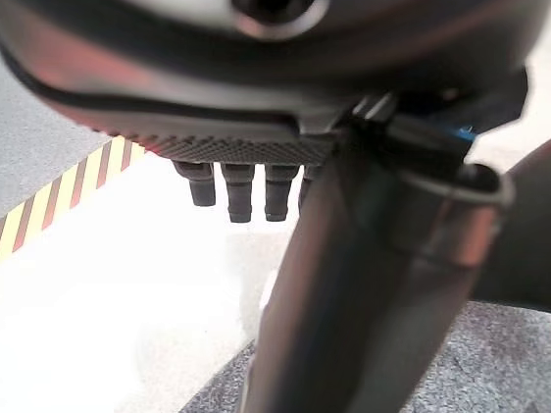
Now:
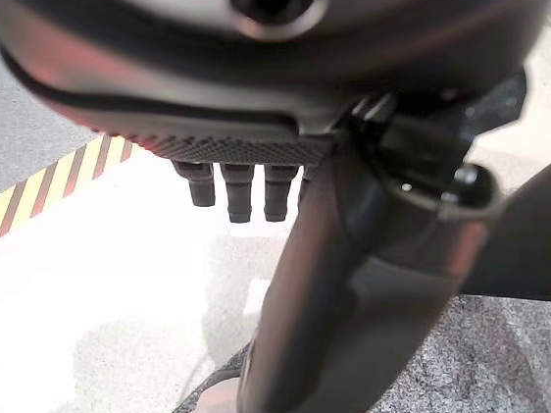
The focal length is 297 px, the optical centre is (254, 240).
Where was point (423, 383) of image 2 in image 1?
hidden
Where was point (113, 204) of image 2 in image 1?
[115, 213]
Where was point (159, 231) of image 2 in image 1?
[158, 236]
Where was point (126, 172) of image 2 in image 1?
[126, 180]
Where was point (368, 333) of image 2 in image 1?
on the gripper
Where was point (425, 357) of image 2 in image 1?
hidden
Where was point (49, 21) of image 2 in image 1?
on the gripper
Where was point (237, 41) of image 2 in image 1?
on the gripper
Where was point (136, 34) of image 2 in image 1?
on the gripper
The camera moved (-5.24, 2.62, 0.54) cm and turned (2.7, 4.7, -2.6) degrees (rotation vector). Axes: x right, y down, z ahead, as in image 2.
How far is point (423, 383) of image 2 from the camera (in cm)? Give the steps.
Match in image 1: hidden, so can't triangulate
Estimated depth ≈ 46.0 cm
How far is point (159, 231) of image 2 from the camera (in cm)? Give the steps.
Match in image 1: (158, 236)
Lens distortion: small
Without the rotation = (158, 236) rotated by (-2.7, -4.7, 2.6) degrees = (130, 245)
Parallax in x = 130 − 159 = -29 px
Pixels from centre = 130 − 254 = -124 px
Depth = (focal length × move right − pixels from centre × move ahead) / parallax = (297 × (-5.24) − (-124) × 0.54) / (-29) = (-1556.28 − (-66.96)) / (-29) = -1489.32 / (-29) = 51.4 cm
